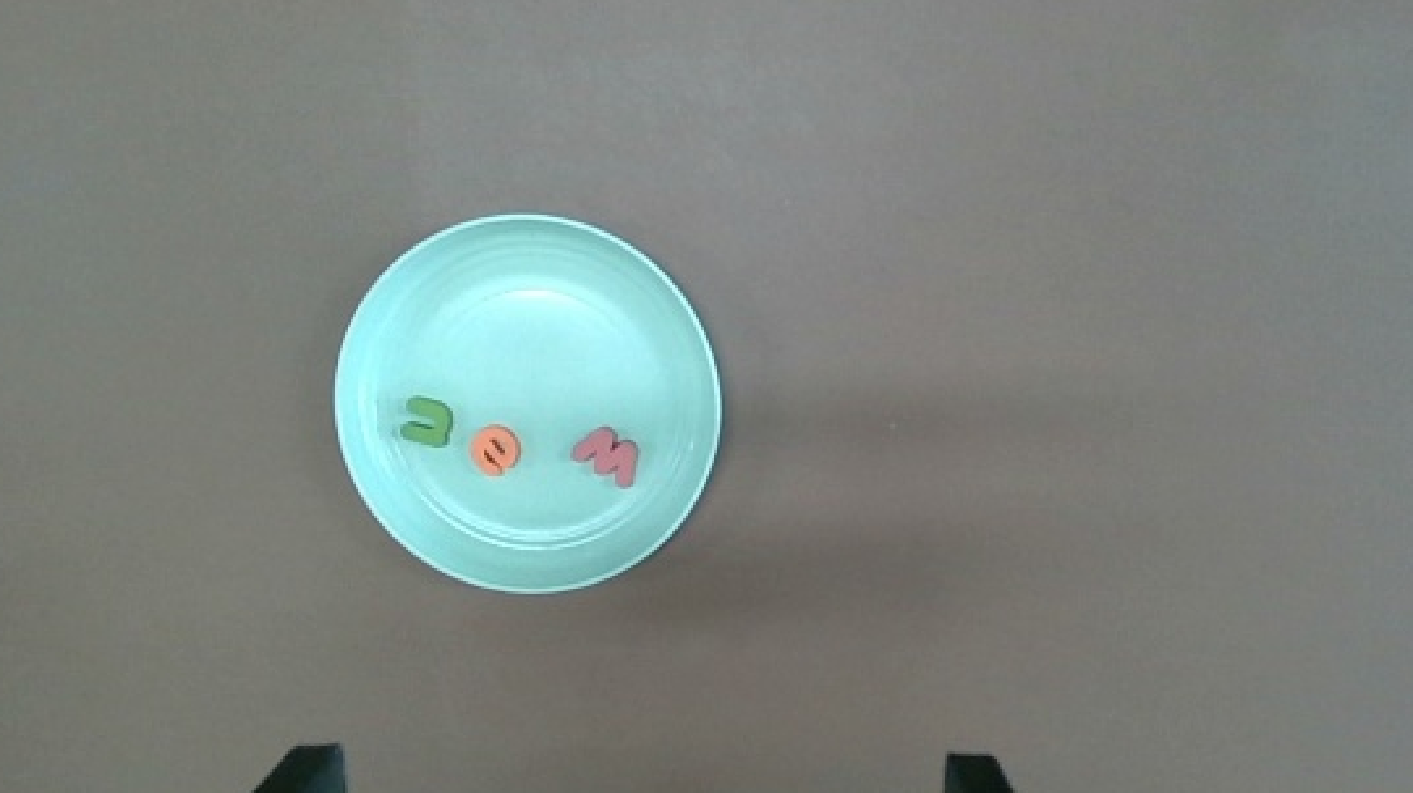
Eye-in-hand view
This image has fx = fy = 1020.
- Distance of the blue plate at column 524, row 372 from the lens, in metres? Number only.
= 0.539
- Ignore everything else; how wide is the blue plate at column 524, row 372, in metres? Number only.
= 0.198
